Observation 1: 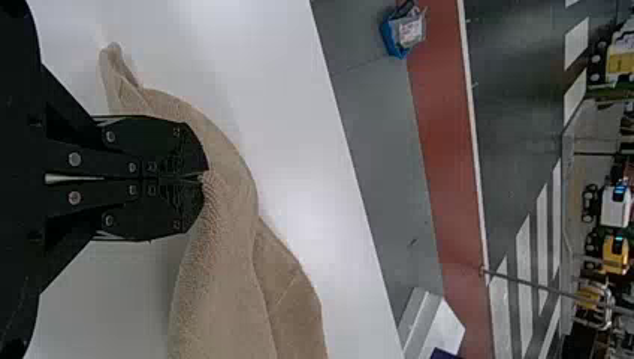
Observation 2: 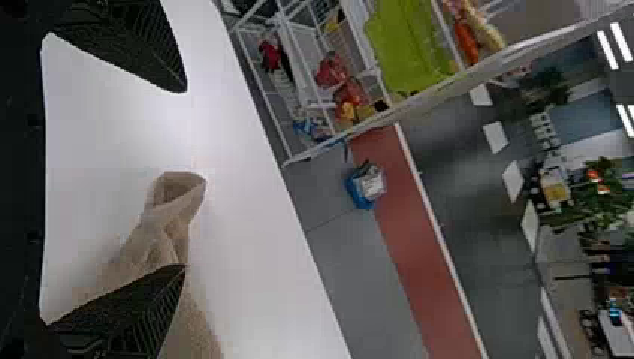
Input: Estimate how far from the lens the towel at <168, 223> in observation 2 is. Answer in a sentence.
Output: The camera's distance to the towel at <168, 223> in observation 2 comes out to 1.0 ft.
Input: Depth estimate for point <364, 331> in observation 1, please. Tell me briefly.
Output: The camera depth at point <364, 331> in observation 1 is 1.8 ft.
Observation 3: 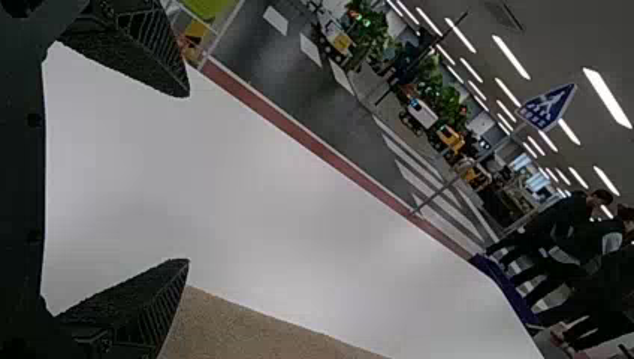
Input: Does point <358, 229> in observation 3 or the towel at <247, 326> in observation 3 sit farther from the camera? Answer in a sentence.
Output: Checking point <358, 229> in observation 3 against the towel at <247, 326> in observation 3, the farther from the camera turns out to be point <358, 229> in observation 3.
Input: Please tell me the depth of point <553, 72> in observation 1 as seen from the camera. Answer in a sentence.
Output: Along the camera's viewing axis, point <553, 72> in observation 1 is 15.1 ft out.
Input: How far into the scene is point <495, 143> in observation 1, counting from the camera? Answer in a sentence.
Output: The camera's distance to point <495, 143> in observation 1 comes out to 10.6 ft.
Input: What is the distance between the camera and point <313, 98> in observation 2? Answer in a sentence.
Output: Point <313, 98> in observation 2 appears at a camera distance of 5.5 ft.
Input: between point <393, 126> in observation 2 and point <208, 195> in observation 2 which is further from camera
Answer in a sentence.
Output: Checking point <393, 126> in observation 2 against point <208, 195> in observation 2, the farther from the camera turns out to be point <393, 126> in observation 2.
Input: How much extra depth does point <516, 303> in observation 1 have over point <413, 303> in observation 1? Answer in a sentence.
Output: Relative to point <413, 303> in observation 1, point <516, 303> in observation 1 is further back by 6.7 ft.
